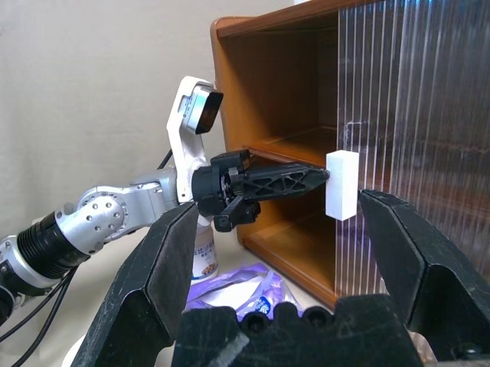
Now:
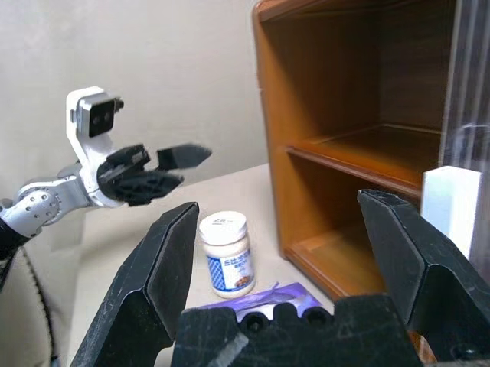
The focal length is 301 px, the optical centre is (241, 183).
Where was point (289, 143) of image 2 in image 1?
[245, 143]
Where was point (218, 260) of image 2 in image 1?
hidden
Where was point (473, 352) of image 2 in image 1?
on the gripper
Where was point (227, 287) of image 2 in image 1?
[195, 275]
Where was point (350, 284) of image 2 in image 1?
[302, 262]
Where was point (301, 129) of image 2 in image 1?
[254, 131]
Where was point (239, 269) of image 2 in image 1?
[205, 258]
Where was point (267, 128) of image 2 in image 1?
[226, 130]
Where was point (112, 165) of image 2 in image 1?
moved
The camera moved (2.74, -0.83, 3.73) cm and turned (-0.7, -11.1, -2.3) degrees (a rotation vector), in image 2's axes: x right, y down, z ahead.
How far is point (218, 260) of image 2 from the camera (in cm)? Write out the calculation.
Match in image 1: hidden, so can't triangulate
Estimated depth ≈ 33.4 cm
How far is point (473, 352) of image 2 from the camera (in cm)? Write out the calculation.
Match in image 1: it moves with the camera, so can't triangulate
Estimated depth ≈ 5.7 cm
